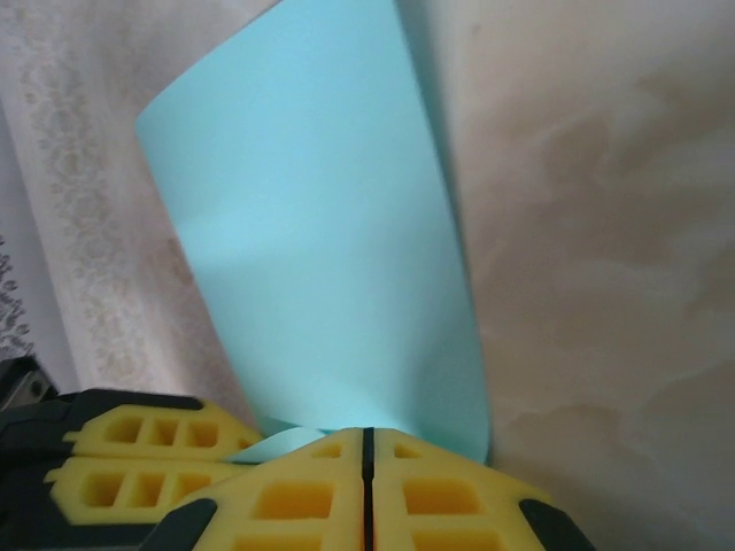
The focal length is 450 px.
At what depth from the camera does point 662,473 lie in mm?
61

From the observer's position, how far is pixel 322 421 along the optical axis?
0.128 m

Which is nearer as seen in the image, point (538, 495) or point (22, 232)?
point (538, 495)

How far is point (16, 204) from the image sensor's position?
0.580 metres

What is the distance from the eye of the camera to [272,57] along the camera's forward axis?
9.9cm

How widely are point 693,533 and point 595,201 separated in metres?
0.047

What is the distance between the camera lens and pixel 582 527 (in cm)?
7.3

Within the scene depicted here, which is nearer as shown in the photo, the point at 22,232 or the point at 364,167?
the point at 364,167

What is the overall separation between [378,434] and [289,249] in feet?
0.175

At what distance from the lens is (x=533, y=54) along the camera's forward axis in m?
0.062

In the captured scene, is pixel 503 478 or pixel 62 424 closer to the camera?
pixel 503 478

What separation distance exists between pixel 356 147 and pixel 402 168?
0.012m

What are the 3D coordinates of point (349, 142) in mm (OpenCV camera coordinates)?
(-4, -27, 90)

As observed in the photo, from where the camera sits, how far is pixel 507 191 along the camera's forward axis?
6.9 cm

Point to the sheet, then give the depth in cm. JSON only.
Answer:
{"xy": [322, 230], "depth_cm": 10.4}

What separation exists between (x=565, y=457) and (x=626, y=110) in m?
0.052

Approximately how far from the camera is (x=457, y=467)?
72mm

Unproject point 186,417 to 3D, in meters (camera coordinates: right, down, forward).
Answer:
(-0.060, 0.046, 0.150)
